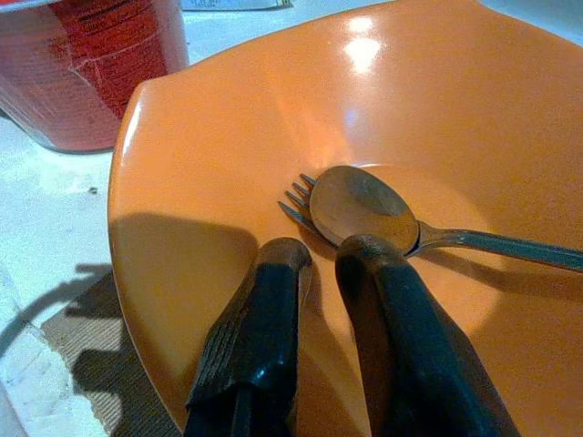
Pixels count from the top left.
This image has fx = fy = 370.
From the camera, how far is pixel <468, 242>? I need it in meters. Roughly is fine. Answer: Roughly 0.14 meters.
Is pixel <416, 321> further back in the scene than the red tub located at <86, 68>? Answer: No.
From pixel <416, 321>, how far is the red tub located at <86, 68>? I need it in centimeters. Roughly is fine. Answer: Roughly 17 centimeters.
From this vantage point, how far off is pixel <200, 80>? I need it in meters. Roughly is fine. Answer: Roughly 0.14 meters.
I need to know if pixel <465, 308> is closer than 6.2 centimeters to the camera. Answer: No.
